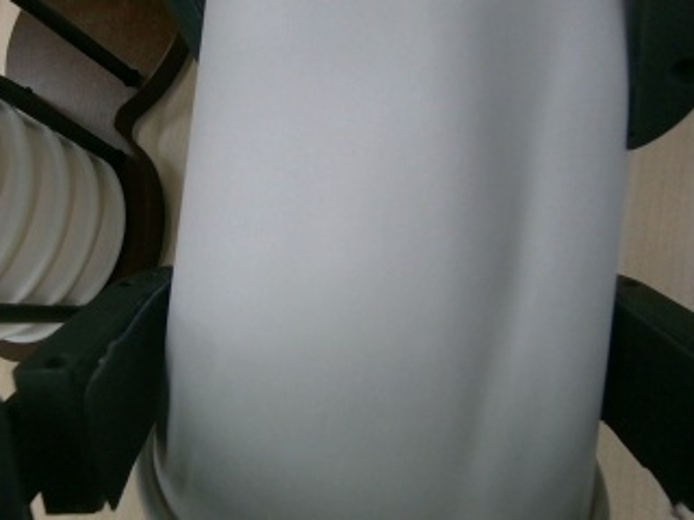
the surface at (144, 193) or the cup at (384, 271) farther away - the surface at (144, 193)
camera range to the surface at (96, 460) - 0.058 meters
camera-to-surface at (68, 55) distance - 0.214 meters
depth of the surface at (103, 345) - 0.061 meters
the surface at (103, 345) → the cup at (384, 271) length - 0.039 meters
